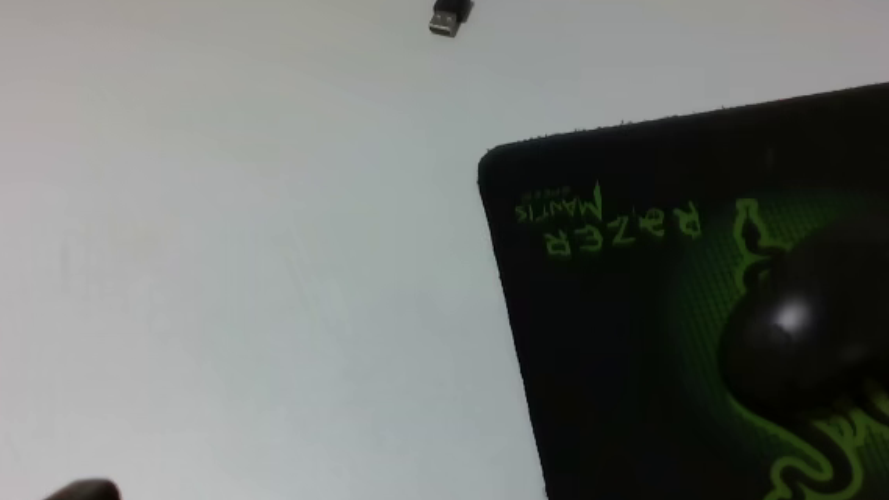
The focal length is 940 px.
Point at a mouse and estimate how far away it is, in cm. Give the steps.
Location: (831, 316)
Edge pixels: (796, 246), (872, 375)
Apparent span = √((872 − 796)² + (375 − 246)²) = 150 px
Actual span ≈ 5.8 cm
Depth = focal length × actual span / apparent span = 940 × 5.8 / 150 = 36.3 cm
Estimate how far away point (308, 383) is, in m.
0.392
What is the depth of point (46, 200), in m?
0.445
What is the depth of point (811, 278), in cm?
36.6
